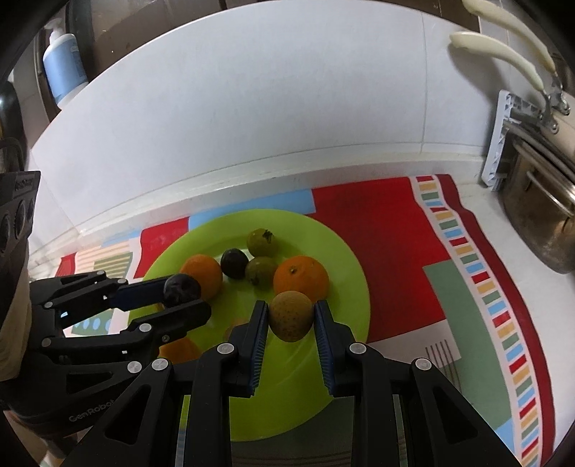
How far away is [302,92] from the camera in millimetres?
185

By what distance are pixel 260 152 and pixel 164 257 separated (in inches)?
6.27

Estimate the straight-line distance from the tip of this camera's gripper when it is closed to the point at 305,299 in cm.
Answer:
1.7

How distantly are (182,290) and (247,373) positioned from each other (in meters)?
0.081

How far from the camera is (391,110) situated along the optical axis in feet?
0.654

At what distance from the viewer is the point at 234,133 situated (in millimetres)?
213

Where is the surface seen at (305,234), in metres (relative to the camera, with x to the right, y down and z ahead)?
(0.014, -0.011, 0.207)

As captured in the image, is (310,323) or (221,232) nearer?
(310,323)

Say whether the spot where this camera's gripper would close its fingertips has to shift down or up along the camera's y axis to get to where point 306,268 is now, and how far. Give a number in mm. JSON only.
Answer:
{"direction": "up", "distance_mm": 21}

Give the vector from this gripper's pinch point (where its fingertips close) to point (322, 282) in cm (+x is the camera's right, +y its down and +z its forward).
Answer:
(2.1, -1.2, 2.3)

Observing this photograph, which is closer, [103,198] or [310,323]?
[310,323]

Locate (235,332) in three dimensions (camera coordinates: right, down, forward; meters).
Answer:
(-0.024, 0.038, 0.091)

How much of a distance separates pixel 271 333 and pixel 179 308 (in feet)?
0.241

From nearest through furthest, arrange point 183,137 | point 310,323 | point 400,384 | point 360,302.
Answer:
point 400,384
point 310,323
point 360,302
point 183,137

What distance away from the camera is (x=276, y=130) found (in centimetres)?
21.6

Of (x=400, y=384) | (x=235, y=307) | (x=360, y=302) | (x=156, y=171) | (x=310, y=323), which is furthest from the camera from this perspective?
(x=156, y=171)

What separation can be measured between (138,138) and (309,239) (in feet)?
0.760

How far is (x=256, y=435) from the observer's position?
0.097 m

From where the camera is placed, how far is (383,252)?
7.75 inches

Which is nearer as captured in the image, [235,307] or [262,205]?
[235,307]

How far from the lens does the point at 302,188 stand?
25.2 cm

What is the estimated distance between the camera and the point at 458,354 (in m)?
0.120

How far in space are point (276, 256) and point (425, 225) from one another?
16.4cm

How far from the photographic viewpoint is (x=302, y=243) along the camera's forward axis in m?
0.203

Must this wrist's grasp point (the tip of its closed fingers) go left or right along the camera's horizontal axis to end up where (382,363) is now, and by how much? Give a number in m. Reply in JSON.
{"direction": "right", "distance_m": 0.032}

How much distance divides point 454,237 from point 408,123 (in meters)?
0.145

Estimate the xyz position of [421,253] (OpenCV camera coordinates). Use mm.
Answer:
(127, 7, 189)
